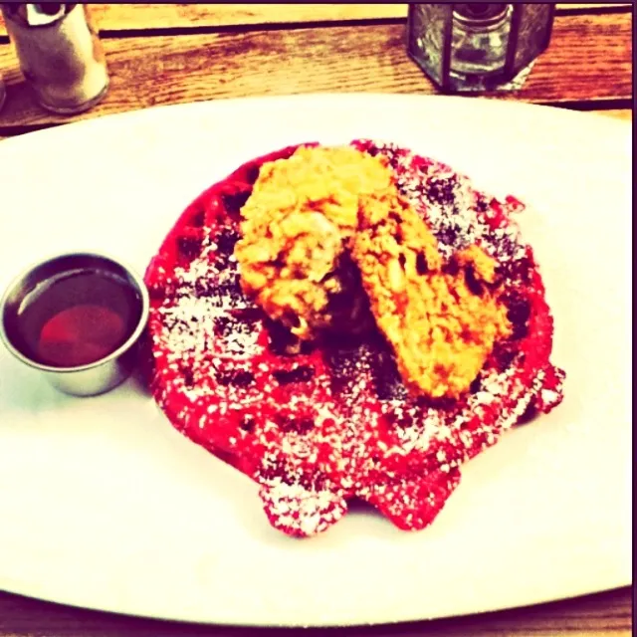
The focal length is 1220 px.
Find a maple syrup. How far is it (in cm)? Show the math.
Location: (78, 318)
Opposite edges: (19, 337), (139, 296)
Size in the image = sqrt((139 - 19)^2 + (337 - 296)^2) = 127 px
Physical size ≈ 5.8 cm
Distance = focal length * physical size / size in the image = 1220 * 5.8 / 127 = 55.7 cm
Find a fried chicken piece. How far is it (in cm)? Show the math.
Location: (427, 299)
Opposite edges: (373, 201), (471, 380)
Size in the image = sqrt((471 - 373)^2 + (380 - 201)^2) = 204 px
Physical size ≈ 8.8 cm
Distance = focal length * physical size / size in the image = 1220 * 8.8 / 204 = 52.6 cm
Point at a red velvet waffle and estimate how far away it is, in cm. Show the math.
Location: (339, 385)
Opposite edges: (154, 358), (563, 376)
Size in the image = sqrt((563 - 154)^2 + (376 - 358)^2) = 409 px
Physical size ≈ 18.0 cm
Distance = focal length * physical size / size in the image = 1220 * 18.0 / 409 = 53.7 cm
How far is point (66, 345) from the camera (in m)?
0.546
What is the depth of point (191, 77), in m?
0.700
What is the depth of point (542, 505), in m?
0.519
